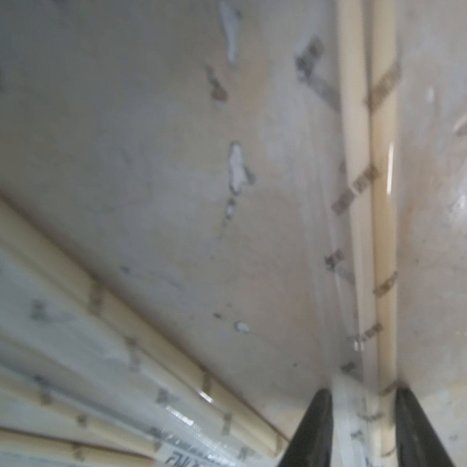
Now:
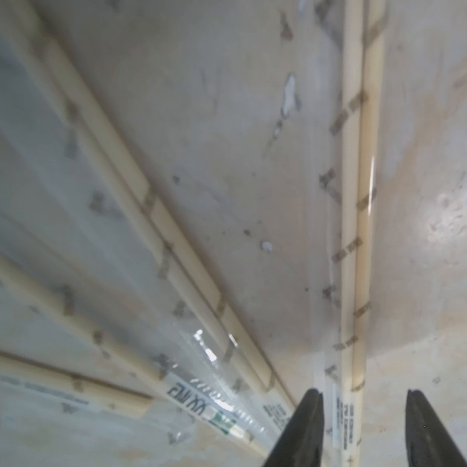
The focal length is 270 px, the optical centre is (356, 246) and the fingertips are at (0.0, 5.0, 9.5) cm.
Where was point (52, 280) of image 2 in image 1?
[26, 370]
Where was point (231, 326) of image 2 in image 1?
[222, 402]
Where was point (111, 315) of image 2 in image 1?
[95, 397]
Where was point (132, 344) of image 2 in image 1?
[122, 420]
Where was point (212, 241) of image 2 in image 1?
[182, 325]
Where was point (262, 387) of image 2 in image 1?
[270, 451]
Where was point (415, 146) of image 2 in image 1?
[409, 212]
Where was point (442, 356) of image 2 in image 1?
[458, 417]
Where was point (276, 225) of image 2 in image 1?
[248, 306]
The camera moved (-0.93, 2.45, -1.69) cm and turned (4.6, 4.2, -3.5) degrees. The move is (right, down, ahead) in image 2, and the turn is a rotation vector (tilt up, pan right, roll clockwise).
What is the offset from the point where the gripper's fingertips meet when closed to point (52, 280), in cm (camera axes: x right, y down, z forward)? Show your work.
Match in image 1: (26, 370)
Lens distortion: small
Without the rotation = (26, 370) rotated by (-4.6, -4.2, 3.5) degrees = (-53, 388)
Parallax in y = 388 - 280 = 108 px
Pixels from centre = 388 - 246 = 142 px
Depth = (focal length * move down - pixels from centre * move ahead) / parallax = (270 * 2.45 - 142 * (-1.69)) / 108 = (661.5 - (-239.98)) / 108 = 901.48 / 108 = 8.3 cm
Right of the camera = (x - centre x) * depth / focal length = (52 - 356) * 8.3 / 270 = -9.3 cm
Down from the camera = (y - centre y) * depth / focal length = (280 - 246) * 8.3 / 270 = 1.0 cm
Offset = (right, down, depth) - fingertips = (-9.3, 1.0, 8.3) - (0.0, 5.0, 9.5) = (-9.3, -4.0, -1.2) cm
Between the fingers? no
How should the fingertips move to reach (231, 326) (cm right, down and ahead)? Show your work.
Match in image 1: (222, 402)
Lens distortion: small
Without the rotation = (222, 402) rotated by (-4.6, -4.2, 3.5) degrees = (177, 430)
Parallax in y = 430 - 326 = 104 px
Pixels from centre = 430 - 246 = 184 px
Depth = (focal length * move down - pixels from centre * move ahead) / parallax = (270 * 2.45 - 184 * (-1.69)) / 104 = (661.5 - (-310.96)) / 104 = 972.46 / 104 = 9.4 cm
Right of the camera ≈ -4.3 cm
Down from the camera ≈ 2.6 cm
Offset = (right, down, depth) - fingertips = (-4.3, 2.6, 9.4) - (0.0, 5.0, 9.5) = (-4.3, -2.4, -0.1) cm
Between the fingers? no
